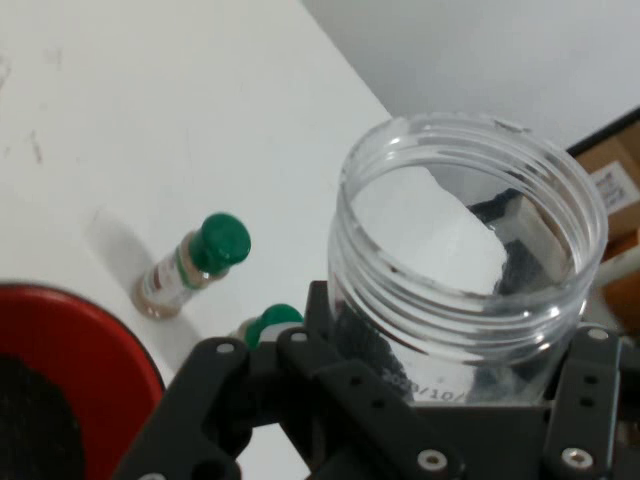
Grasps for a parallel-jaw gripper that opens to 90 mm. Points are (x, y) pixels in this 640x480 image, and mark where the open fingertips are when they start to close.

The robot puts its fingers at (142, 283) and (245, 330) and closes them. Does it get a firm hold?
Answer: No

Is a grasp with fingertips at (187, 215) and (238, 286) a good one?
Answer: Yes

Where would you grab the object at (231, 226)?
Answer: [[175, 222], [232, 290]]

